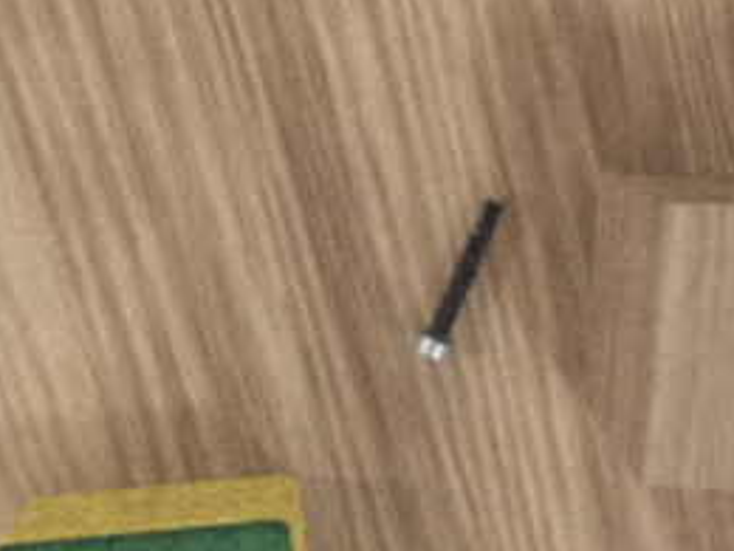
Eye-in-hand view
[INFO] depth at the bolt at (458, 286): 25.6 cm
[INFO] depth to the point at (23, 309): 26.5 cm
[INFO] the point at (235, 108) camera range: 25.6 cm
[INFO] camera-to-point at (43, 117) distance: 25.6 cm
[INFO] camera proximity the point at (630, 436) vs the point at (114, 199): The point at (630, 436)
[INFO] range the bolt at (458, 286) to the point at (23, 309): 10.6 cm
